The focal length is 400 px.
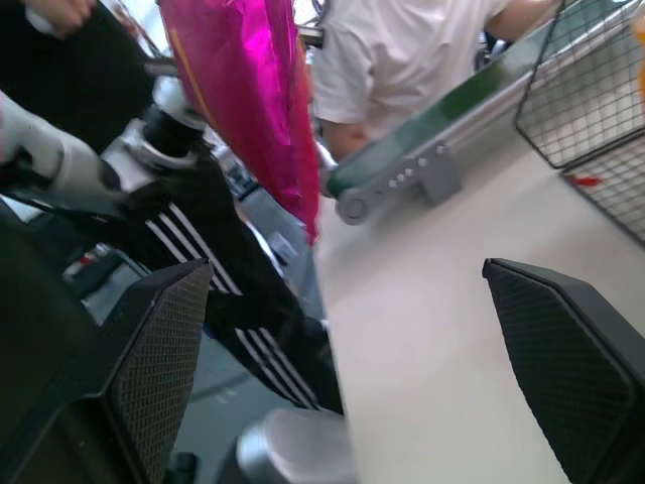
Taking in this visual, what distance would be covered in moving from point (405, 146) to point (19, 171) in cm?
37.1

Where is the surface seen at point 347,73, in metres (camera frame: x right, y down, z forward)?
(0.059, -0.342, 0.803)

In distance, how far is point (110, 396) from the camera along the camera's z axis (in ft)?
0.181

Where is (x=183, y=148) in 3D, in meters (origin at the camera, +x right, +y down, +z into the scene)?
(-0.137, -0.095, 0.405)

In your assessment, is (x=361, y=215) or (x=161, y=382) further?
(x=361, y=215)

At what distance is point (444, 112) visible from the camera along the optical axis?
465mm

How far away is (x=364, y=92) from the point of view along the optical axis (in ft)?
2.650

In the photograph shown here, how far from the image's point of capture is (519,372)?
88mm

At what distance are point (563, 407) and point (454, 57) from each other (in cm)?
90.7

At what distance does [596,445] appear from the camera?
0.063 meters

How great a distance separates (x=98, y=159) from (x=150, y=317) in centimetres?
37.3

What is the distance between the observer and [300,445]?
0.400m

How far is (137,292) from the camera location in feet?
0.247

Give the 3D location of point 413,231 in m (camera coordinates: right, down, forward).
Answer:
(0.108, -0.012, 0.448)

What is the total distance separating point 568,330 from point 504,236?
322mm

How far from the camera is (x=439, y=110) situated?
18.76 inches

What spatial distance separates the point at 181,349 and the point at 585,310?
0.246 ft

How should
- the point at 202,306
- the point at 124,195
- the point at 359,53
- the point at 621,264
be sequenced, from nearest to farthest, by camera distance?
the point at 202,306
the point at 621,264
the point at 124,195
the point at 359,53

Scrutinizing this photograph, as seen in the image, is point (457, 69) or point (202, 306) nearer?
point (202, 306)

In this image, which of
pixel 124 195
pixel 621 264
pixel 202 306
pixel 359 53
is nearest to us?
pixel 202 306

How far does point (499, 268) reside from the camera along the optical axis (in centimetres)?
9.4

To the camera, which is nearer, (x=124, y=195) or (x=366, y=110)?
(x=124, y=195)

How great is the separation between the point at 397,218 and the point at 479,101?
15.8 centimetres
